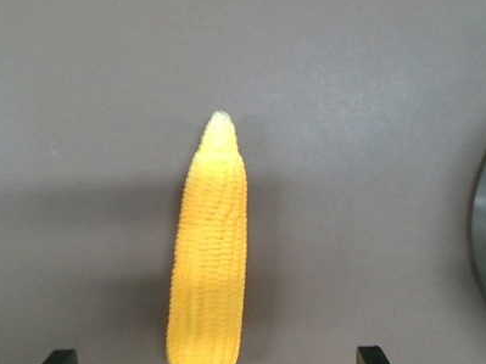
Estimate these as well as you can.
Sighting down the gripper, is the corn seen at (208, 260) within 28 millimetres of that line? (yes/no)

Yes

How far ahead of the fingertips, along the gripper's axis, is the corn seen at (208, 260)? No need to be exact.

Roughly 0.14 metres

